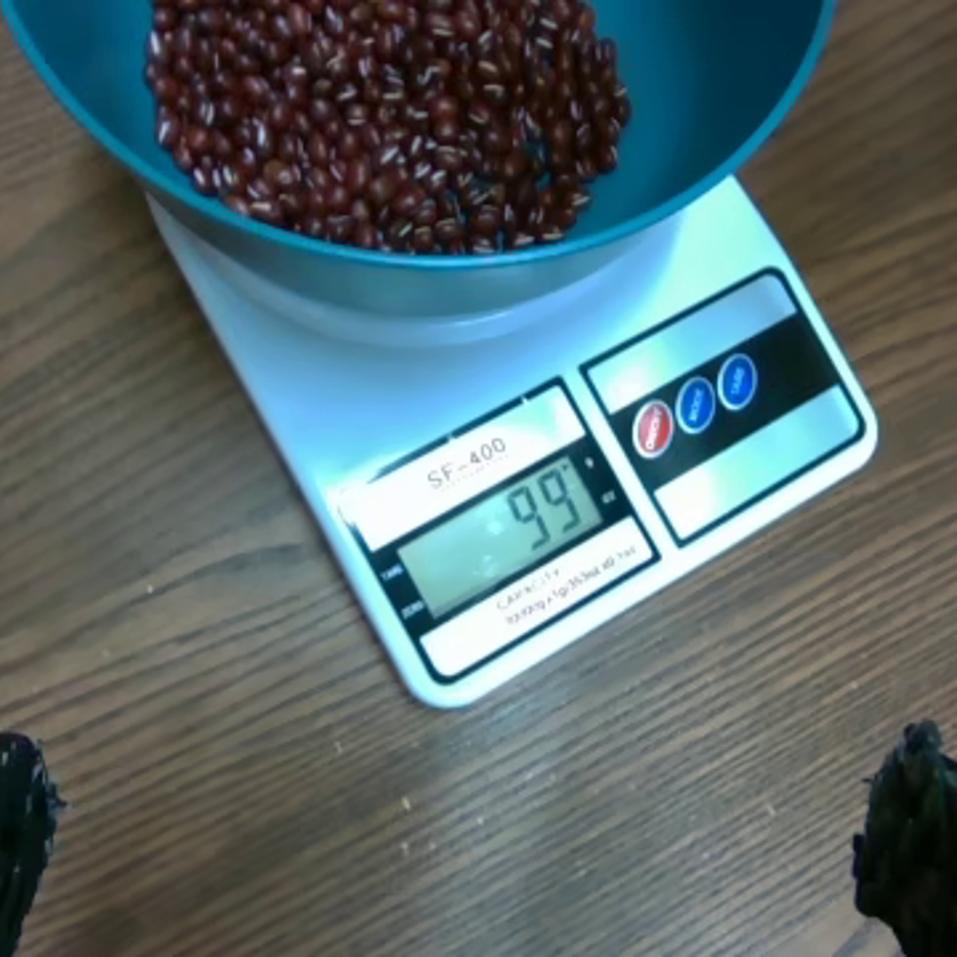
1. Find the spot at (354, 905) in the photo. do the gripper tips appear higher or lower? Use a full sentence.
The gripper tips are higher in the photo.
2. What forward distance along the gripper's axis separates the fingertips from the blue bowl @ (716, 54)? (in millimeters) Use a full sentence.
To be level with the blue bowl @ (716, 54), the gripper must still advance 163 millimeters.
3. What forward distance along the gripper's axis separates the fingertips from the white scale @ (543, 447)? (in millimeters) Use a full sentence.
To be level with the white scale @ (543, 447), the gripper must still advance 137 millimeters.
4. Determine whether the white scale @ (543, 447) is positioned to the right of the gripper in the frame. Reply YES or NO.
YES
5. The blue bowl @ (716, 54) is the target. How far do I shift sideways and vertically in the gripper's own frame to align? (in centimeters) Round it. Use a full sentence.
In the gripper's own frame, pointing the fingers straight at the blue bowl @ (716, 54) calls for a shift of 6 centimeters right and 7 centimeters up.
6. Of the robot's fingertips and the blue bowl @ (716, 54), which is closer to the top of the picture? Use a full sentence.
The blue bowl @ (716, 54) is closer to the top edge than the robot's fingertips.
